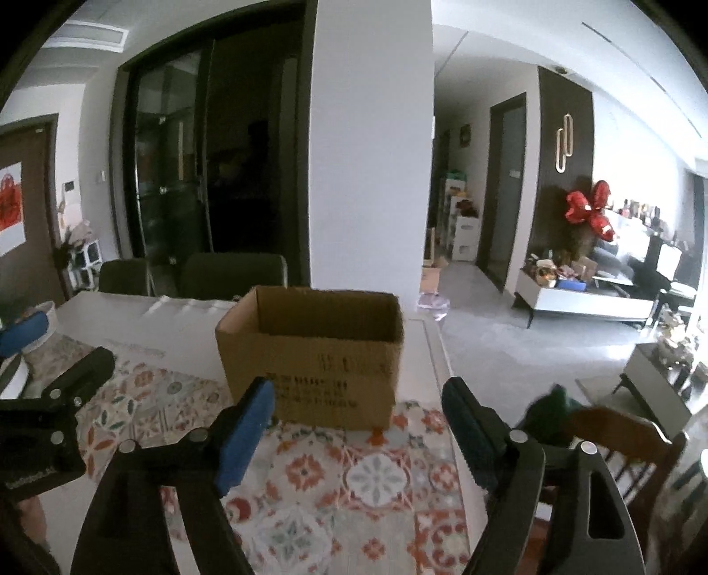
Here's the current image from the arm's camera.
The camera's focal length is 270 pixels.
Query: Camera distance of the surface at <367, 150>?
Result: 115.2 centimetres.
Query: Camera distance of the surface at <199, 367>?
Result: 45.2 centimetres.
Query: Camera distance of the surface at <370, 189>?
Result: 124.3 centimetres.
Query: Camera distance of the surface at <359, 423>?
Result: 35.0 centimetres.
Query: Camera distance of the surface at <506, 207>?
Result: 254.4 centimetres.
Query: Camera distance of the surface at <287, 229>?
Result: 148.7 centimetres.
